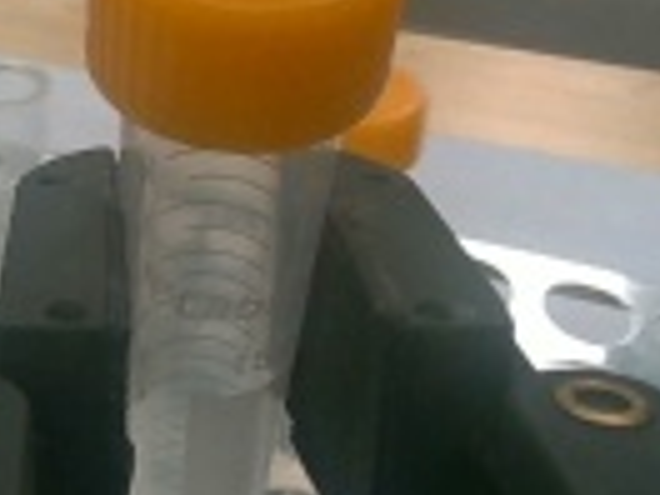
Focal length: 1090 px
distance camera to the point at <562, 227>	0.370m
the point at <177, 107> range from camera	0.063m
estimated depth of the point at <87, 372>	0.075m
